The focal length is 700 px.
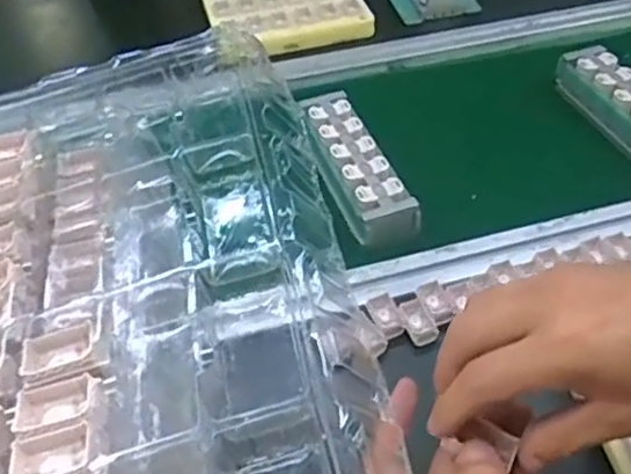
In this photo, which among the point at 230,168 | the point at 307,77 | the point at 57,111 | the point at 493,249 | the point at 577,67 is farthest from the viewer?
the point at 307,77

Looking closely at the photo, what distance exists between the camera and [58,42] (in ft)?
3.63

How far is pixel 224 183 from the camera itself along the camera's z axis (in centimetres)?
38.3

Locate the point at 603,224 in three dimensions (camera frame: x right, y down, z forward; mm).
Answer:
(261, -12, 620)

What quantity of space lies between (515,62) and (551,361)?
2.212 ft

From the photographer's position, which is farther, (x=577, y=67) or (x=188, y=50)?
(x=577, y=67)

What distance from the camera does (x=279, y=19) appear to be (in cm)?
87.5

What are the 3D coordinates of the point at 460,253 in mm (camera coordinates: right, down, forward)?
(128, 14, 613)

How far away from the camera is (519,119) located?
3.043 ft

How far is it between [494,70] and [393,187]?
1.158 ft

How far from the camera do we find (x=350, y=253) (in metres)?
0.64

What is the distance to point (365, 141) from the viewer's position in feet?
2.23

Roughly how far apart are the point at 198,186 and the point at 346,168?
29.6 centimetres

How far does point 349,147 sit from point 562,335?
16.30 inches

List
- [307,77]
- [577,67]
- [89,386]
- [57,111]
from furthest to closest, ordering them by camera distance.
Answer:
1. [307,77]
2. [577,67]
3. [57,111]
4. [89,386]

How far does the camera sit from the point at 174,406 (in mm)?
348

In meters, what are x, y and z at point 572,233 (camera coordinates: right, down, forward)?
(0.232, -0.003, 0.618)

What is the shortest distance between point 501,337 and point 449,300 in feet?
0.83

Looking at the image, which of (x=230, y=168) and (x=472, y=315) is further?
(x=230, y=168)

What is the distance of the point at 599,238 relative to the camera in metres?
0.60

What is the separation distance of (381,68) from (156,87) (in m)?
0.48

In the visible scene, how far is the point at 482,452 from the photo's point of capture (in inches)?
12.86
